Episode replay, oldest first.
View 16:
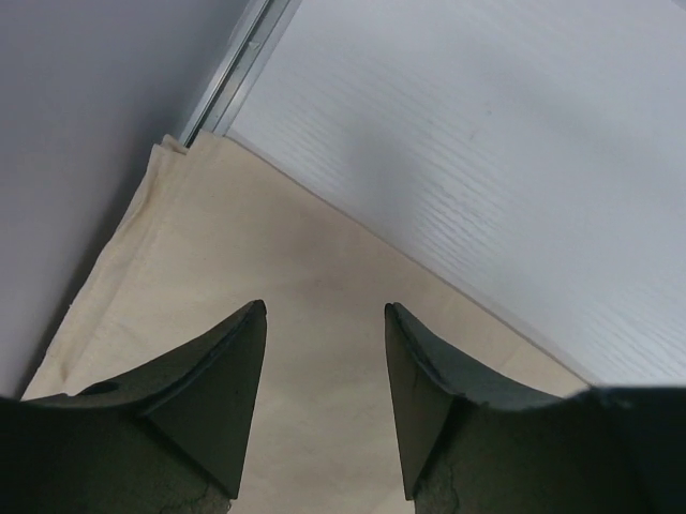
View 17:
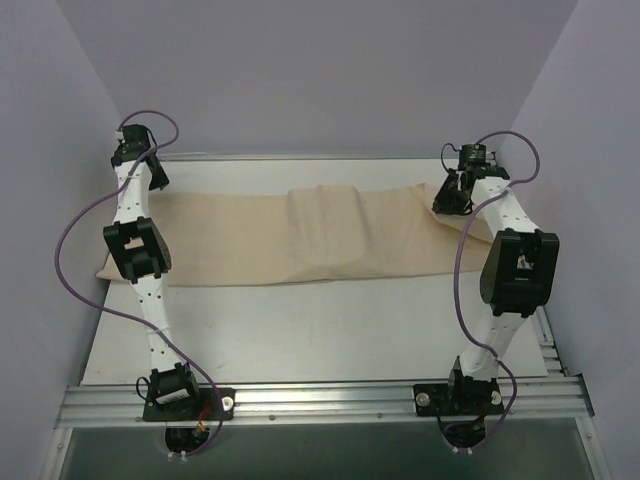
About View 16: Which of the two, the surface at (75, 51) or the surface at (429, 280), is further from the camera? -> The surface at (429, 280) is the farther one.
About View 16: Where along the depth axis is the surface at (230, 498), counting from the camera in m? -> Its depth is about 0.105 meters.
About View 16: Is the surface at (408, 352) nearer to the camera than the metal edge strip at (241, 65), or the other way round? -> Closer: the surface at (408, 352)
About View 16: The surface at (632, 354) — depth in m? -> I'd say 0.193 meters.
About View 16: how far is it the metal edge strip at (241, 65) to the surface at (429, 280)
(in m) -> Roughly 0.125 meters in a straight line.
